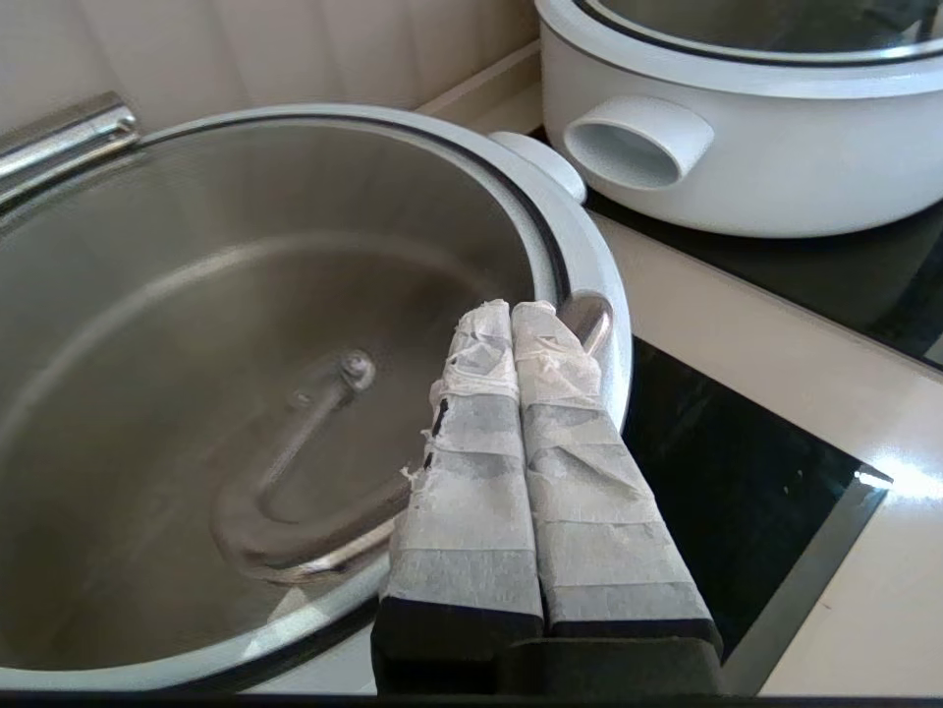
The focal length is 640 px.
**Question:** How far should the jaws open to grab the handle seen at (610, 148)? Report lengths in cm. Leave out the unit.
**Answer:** 5

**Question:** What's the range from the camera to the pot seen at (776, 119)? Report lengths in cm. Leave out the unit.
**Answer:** 35

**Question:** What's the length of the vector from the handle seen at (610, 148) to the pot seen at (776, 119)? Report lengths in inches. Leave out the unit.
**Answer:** 4

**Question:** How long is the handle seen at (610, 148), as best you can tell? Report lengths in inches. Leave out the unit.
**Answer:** 3

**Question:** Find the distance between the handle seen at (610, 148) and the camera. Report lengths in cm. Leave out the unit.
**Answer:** 40

